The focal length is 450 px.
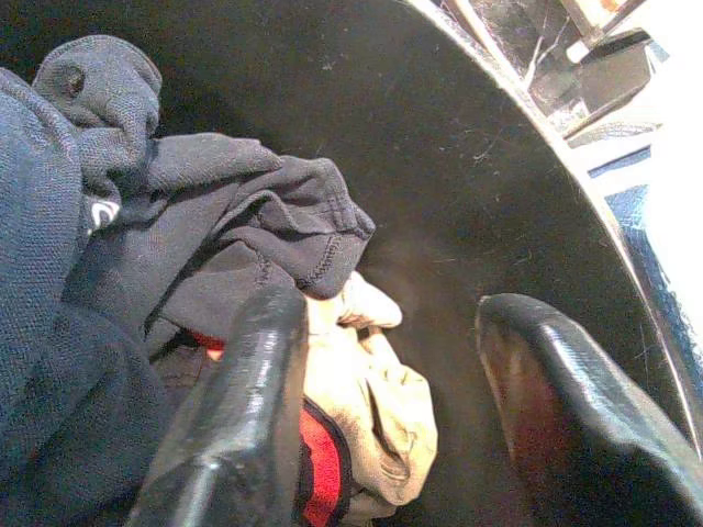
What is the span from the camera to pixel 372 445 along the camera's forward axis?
24.7 cm

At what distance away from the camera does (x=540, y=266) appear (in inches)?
9.93

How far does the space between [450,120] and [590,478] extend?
0.687 feet

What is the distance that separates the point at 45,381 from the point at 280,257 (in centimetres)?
13.1

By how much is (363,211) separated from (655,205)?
160 millimetres

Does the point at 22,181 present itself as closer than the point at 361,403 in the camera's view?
Yes

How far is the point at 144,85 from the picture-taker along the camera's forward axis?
0.551 ft

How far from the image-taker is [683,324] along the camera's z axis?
0.200 meters

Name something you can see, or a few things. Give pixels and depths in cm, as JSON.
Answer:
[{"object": "dark navy garment", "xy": [220, 220], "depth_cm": 21.2}]

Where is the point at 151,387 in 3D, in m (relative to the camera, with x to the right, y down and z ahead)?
(-0.070, 0.042, 0.153)

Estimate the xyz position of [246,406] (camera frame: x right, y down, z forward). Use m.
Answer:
(-0.015, 0.019, 0.061)

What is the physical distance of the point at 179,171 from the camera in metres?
0.187

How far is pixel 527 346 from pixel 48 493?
131 mm

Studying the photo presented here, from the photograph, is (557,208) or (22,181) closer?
(22,181)

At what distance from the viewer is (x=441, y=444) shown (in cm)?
28.2

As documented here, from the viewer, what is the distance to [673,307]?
0.203 meters

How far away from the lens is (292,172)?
9.19 inches

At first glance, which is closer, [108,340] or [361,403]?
[108,340]
